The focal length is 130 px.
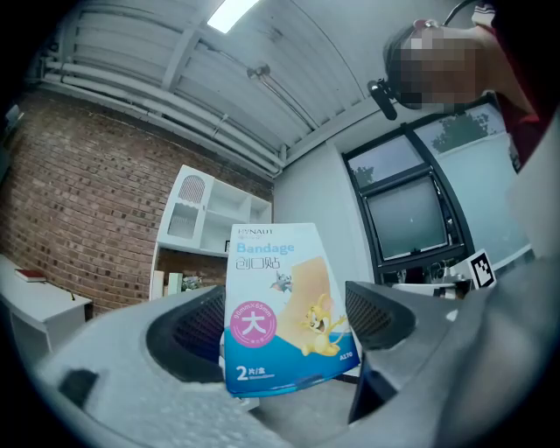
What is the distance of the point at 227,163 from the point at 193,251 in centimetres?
123.1

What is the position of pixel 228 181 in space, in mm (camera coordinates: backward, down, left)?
(-1560, -522, 684)

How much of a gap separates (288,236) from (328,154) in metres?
1.779

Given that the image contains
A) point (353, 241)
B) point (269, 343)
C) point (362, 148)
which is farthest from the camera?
point (362, 148)

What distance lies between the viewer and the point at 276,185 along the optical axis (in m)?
2.120

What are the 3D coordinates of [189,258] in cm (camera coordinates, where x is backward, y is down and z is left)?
(-101.7, 32.0, 83.6)

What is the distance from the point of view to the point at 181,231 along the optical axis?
797mm

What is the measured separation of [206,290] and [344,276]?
1226 mm

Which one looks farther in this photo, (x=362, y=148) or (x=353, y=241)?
(x=362, y=148)

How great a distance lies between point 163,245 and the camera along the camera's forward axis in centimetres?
75.1

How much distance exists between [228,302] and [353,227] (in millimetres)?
1208

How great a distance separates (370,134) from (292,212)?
1.475 meters

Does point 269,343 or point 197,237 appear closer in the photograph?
point 269,343

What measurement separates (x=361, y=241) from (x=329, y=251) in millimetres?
323

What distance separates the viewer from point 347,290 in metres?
0.083

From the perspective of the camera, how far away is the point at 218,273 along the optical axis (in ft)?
3.841

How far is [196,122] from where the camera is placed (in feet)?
3.500

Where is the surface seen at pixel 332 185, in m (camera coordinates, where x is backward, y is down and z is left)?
(-1.389, -0.421, -0.554)

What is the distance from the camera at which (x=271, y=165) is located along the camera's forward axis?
176.1 centimetres

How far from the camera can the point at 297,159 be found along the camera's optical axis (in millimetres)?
1927

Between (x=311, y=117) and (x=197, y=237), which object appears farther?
(x=311, y=117)

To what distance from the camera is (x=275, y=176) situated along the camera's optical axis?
6.422 feet

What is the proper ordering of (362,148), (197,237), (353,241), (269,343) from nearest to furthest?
(269,343)
(197,237)
(353,241)
(362,148)
